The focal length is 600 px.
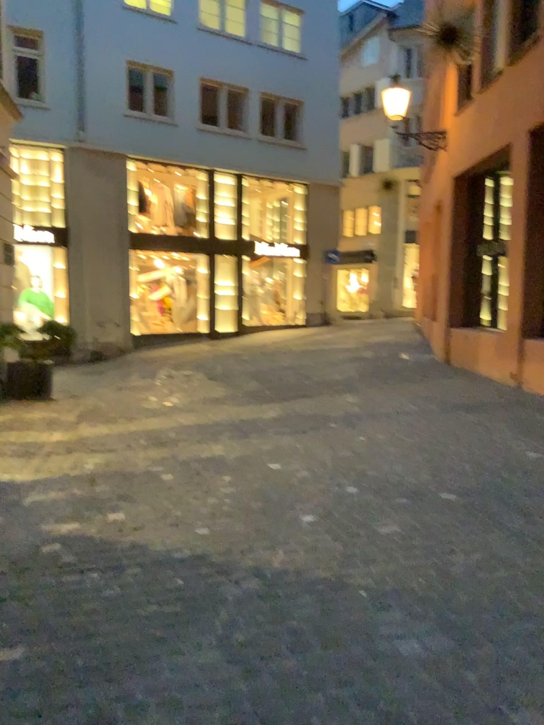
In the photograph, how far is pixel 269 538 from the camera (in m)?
3.11

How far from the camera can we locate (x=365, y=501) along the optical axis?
11.8 feet

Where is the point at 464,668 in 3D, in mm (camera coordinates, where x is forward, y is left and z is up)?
(1989, -640, -1037)

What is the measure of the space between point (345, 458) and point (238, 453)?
2.92 feet

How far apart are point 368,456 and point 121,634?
8.89 ft

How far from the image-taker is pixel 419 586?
2.54 m

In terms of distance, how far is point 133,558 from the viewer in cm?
293

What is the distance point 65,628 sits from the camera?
2.33 m

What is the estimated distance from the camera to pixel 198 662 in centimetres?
208

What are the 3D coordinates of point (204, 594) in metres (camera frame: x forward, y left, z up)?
(2.55, 0.28, -1.02)

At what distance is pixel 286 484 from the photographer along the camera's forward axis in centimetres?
402

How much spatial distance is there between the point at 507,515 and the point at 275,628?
5.36ft

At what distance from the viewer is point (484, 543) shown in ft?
9.59

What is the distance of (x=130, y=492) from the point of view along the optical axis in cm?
394

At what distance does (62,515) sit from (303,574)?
1638 mm

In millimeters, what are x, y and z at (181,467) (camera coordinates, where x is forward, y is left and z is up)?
(4527, 673, -848)

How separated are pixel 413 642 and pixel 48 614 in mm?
1440
